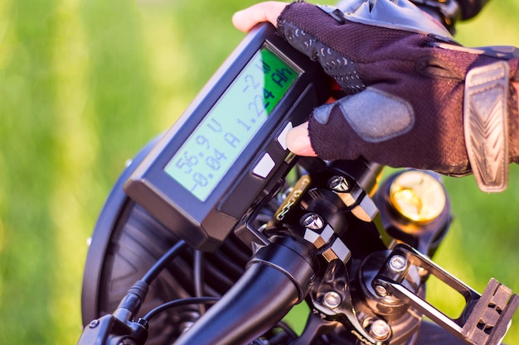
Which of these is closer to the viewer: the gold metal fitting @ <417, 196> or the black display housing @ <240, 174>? black display housing
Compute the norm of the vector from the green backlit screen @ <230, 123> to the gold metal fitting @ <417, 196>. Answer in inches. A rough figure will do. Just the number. 5
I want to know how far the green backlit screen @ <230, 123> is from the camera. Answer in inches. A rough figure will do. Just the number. 15
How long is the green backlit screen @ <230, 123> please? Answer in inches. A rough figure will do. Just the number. 3
